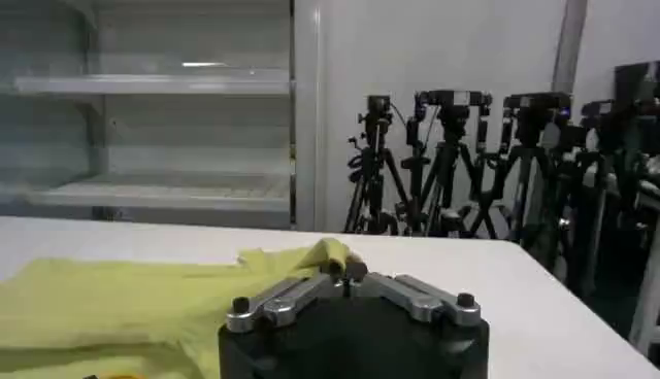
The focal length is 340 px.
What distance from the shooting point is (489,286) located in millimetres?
457

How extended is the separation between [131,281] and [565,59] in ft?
5.918

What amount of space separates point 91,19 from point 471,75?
5.342 ft

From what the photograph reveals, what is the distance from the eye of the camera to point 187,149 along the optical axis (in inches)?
57.12

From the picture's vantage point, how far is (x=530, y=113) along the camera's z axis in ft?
3.716

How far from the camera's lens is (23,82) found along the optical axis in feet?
3.524

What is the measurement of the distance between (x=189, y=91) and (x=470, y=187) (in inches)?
41.06

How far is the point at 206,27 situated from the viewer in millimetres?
1389

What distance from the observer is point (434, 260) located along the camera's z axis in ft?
1.739

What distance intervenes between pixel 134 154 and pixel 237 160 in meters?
0.455

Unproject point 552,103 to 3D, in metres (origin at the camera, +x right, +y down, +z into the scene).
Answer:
(0.677, -0.287, 1.051)

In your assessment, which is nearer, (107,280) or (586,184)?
(107,280)

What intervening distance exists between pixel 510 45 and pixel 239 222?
1427 millimetres

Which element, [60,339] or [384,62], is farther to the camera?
[384,62]

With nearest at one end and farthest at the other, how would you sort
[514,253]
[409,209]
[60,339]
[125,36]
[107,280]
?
[60,339] → [107,280] → [514,253] → [409,209] → [125,36]

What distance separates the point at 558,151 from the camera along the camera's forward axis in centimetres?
105.5

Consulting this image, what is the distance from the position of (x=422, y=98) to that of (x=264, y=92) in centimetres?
50.8

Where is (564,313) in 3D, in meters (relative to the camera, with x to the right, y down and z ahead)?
(0.272, 0.139, 0.399)

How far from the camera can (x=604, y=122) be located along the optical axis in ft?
3.730

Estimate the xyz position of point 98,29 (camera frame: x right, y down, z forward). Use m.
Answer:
(-0.972, -0.688, 1.393)

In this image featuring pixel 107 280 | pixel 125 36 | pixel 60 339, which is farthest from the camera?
pixel 125 36

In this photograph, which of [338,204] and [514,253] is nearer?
[514,253]

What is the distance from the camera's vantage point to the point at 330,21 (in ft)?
4.916
